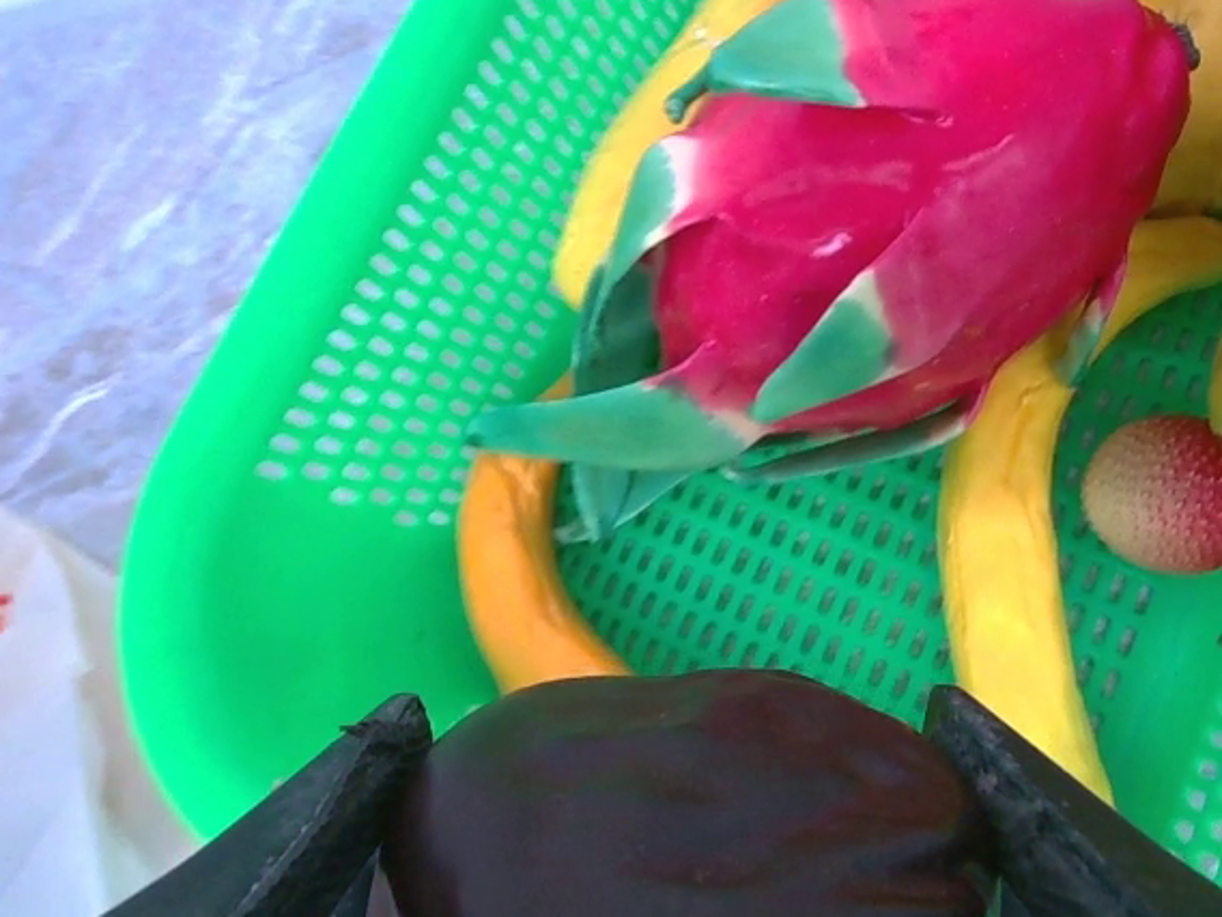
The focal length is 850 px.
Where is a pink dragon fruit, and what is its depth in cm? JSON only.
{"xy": [911, 179], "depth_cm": 15.0}
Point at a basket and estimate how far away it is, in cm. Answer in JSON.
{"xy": [293, 567], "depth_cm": 21.5}
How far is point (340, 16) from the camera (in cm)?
36.1
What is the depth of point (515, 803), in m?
0.073
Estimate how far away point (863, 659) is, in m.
0.228
